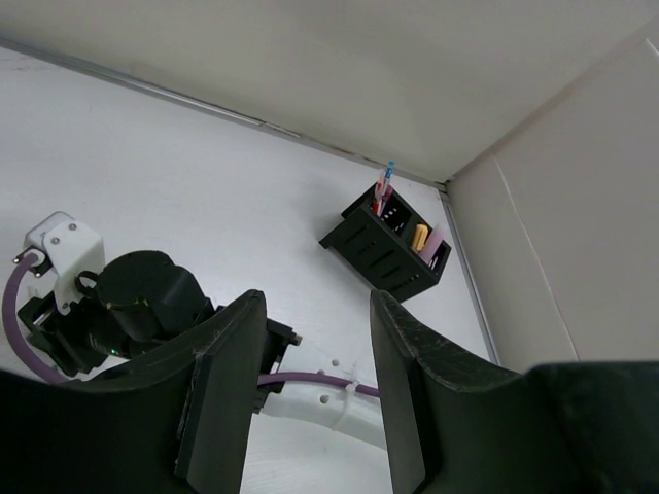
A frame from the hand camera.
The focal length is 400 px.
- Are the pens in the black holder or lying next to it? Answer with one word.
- In
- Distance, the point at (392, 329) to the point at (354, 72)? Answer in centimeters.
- 73.3 cm
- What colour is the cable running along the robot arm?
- Purple
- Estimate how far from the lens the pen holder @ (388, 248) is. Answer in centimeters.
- 67.9 cm
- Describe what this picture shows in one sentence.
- Past two dark gripper fingers, a black holder with pens and a few other small items sits on a white surface near a corner, with part of a robot arm and a purple cable at the lower left.
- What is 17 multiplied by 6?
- 102
